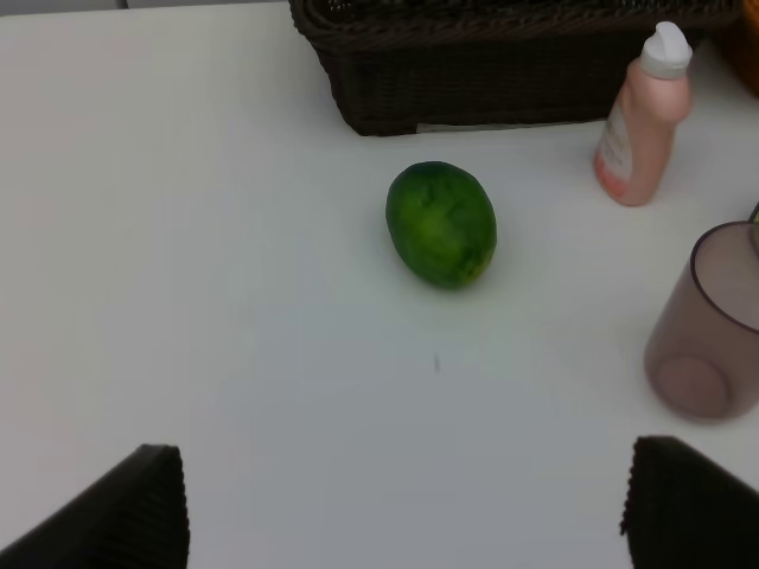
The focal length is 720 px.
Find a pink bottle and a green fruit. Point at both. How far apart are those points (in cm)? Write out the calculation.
Pink bottle: at (640, 125), depth ≈ 44.2 cm
Green fruit: at (441, 227), depth ≈ 42.0 cm
Gap across the image ≈ 13.8 cm
Depth gap = 44.2 - 42.0 = 2.2 cm
Distance = sqrt(gap across the image^2 + depth gap^2) = sqrt(13.8^2 + 2.2^2) = 14.0 cm
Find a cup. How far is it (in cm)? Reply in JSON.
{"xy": [712, 333], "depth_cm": 33.7}
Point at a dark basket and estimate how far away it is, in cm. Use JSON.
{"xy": [510, 61], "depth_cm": 47.9}
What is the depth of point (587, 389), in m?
0.412
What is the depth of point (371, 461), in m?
0.384
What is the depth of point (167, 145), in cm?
53.1
